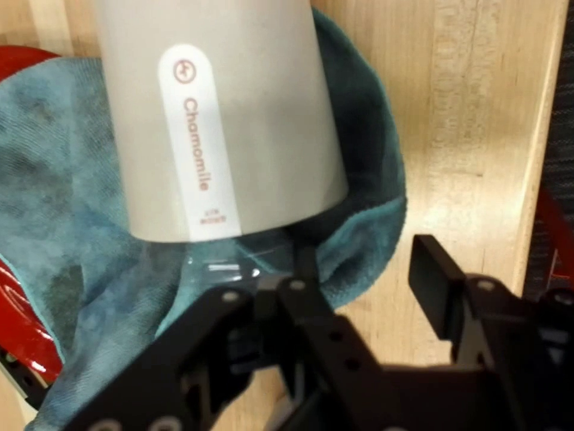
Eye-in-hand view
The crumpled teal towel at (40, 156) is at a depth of 28 centimeters.
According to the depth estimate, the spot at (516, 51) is 20 centimeters from the camera.
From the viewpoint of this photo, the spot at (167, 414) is 8 centimeters away.
